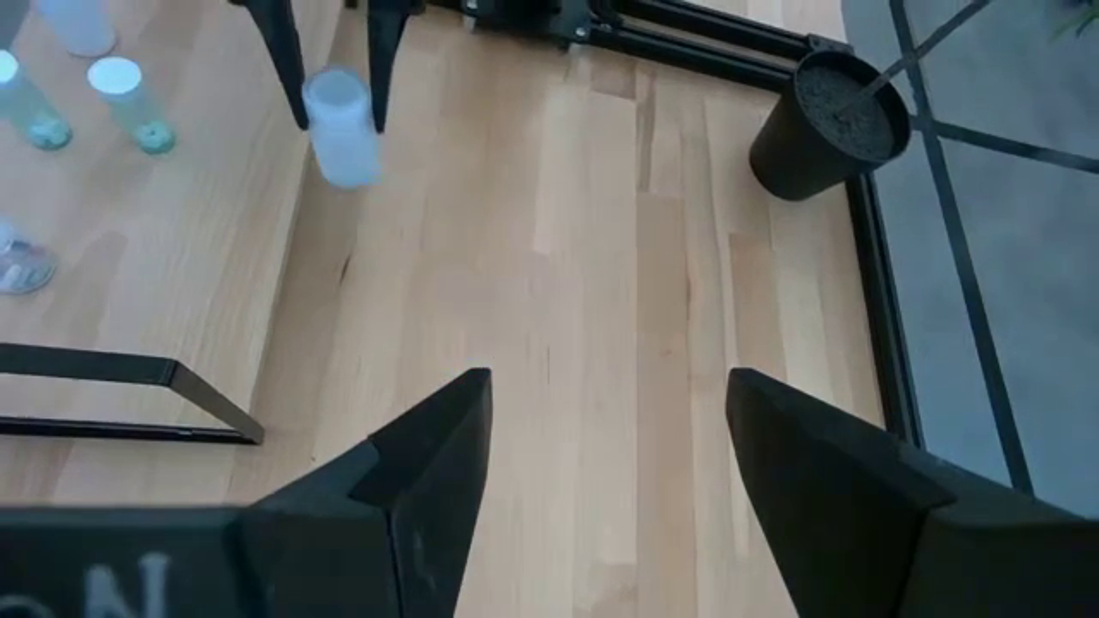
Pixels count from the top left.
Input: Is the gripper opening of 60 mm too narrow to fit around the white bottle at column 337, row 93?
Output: No.
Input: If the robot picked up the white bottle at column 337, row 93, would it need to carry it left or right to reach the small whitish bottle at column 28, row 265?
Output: left
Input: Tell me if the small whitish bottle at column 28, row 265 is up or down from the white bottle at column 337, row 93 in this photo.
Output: down
